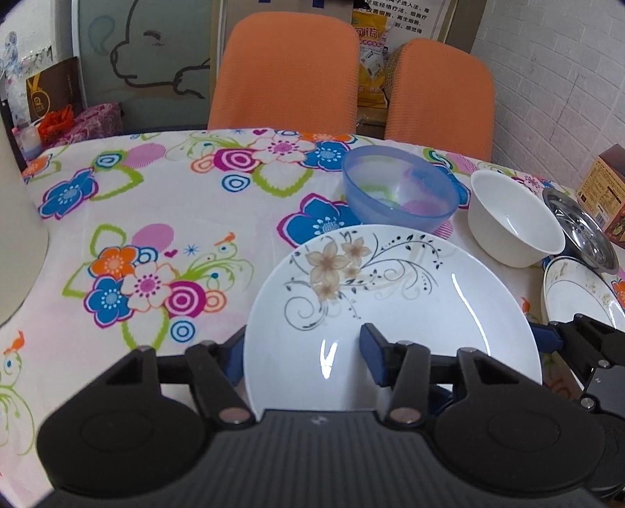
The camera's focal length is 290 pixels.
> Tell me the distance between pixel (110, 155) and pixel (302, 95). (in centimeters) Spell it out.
fifty-three centimetres
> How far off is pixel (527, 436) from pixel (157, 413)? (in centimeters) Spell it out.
nine centimetres
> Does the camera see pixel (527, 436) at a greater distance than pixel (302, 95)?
no
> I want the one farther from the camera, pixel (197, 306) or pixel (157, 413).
pixel (197, 306)
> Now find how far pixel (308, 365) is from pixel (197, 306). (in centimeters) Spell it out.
eight centimetres
